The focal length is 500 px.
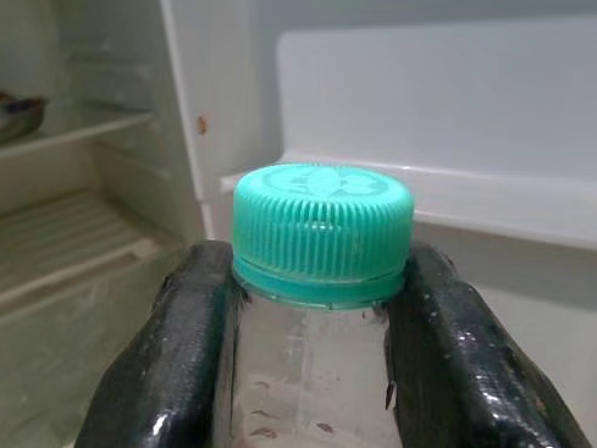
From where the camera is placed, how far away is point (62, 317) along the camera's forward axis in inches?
23.65

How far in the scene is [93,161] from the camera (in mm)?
828

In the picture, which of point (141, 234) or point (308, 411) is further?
point (141, 234)

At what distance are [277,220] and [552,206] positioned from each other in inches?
12.18

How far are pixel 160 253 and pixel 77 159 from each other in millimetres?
291

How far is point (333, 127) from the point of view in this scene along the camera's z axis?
1.386ft

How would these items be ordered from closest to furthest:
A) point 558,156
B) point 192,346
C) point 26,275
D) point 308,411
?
point 192,346 → point 308,411 → point 558,156 → point 26,275

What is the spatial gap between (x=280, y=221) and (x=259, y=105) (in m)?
0.391

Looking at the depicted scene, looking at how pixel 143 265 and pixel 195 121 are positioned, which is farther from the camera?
pixel 143 265

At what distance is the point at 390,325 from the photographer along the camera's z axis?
0.085 m

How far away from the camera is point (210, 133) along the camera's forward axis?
41.8 cm

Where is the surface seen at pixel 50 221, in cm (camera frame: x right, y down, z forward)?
(-38.4, -0.4, 74.3)

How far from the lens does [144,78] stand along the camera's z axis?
575 mm

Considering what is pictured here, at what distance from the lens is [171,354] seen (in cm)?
6.1

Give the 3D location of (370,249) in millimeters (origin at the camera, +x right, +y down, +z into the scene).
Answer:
(11, 4, 73)

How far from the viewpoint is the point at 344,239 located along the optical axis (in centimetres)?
7.1

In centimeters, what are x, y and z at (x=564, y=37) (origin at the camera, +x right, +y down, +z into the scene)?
(16.1, -11.3, 31.0)

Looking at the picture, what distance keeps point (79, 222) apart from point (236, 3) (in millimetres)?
463

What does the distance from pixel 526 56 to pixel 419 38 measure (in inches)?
2.84

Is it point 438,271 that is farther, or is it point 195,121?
point 195,121

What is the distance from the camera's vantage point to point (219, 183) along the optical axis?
435 millimetres

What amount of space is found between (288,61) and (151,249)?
0.343 meters

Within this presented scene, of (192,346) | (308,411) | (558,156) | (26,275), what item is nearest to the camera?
(192,346)
